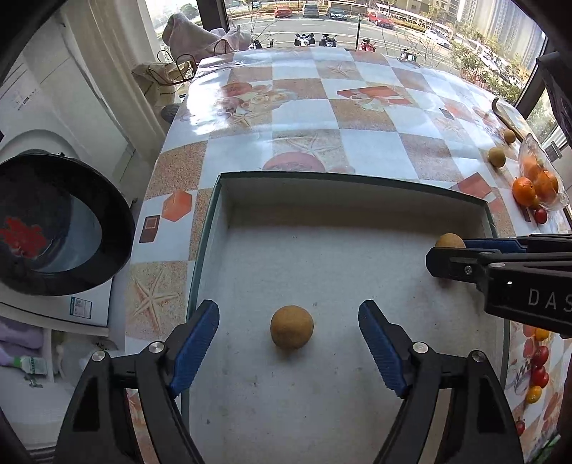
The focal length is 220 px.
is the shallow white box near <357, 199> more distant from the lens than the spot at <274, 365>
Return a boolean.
True
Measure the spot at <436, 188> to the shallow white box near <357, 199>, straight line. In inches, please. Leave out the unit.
2.4
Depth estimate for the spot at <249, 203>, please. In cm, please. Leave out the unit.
15.9
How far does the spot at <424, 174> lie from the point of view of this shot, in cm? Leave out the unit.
17.3
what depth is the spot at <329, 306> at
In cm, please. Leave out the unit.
13.3
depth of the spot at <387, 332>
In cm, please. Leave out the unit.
8.1
